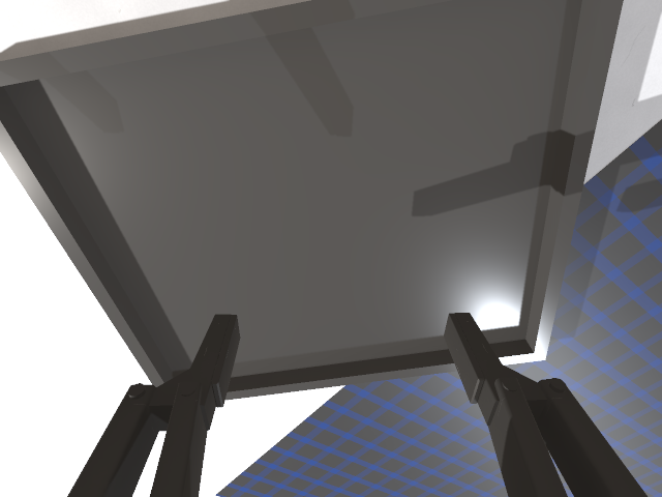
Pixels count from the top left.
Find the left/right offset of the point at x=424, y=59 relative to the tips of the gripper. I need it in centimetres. Best guess: 3 centimetres to the right.
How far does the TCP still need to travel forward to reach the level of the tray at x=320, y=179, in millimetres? That'd be 54 millimetres.
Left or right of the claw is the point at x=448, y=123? Pretty sure it's right.
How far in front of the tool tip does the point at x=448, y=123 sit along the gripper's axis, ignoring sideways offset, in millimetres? Approx. 53 millimetres.
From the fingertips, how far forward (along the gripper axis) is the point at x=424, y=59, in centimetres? 5 centimetres.
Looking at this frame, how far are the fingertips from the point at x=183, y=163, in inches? About 4 inches straight-line.
